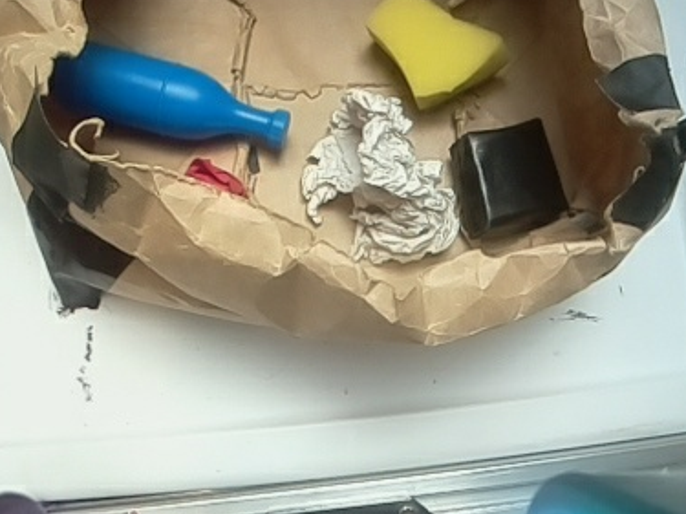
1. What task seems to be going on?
The robot seems to be picking items out of a paper container or putting them into it, though the photo doesn't show which.
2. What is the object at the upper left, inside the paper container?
A blue bottle
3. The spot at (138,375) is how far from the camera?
I'd estimate 27 cm.
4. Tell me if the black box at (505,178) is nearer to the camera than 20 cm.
Nope
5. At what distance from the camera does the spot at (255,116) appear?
Estimated at 28 cm.
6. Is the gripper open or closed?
It looks open, with the blurry tips at the two bottom corners of the picture far apart.
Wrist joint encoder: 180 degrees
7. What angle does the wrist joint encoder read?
The wrist joint encoder reads 180 degrees.
